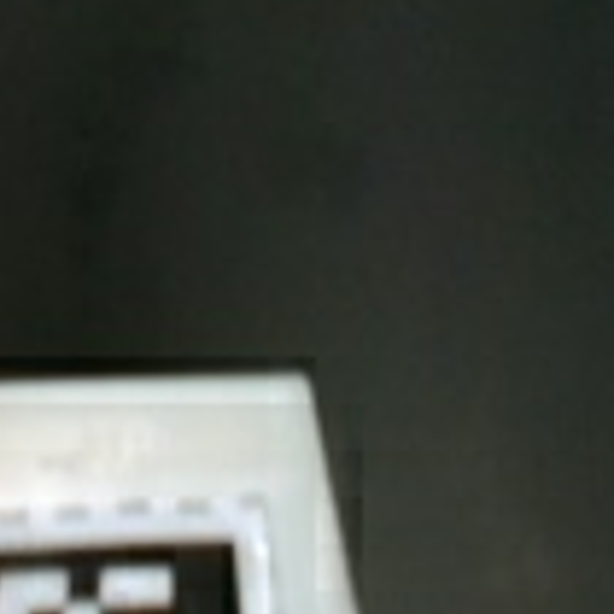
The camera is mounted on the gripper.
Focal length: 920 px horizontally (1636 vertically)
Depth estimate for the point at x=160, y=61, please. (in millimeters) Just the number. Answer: 128
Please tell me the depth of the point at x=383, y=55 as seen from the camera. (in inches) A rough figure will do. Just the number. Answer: 5
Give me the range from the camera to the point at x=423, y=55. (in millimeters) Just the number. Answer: 132
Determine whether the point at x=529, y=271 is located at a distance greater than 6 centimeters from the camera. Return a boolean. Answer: True
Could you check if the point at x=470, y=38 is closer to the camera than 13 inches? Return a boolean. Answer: True
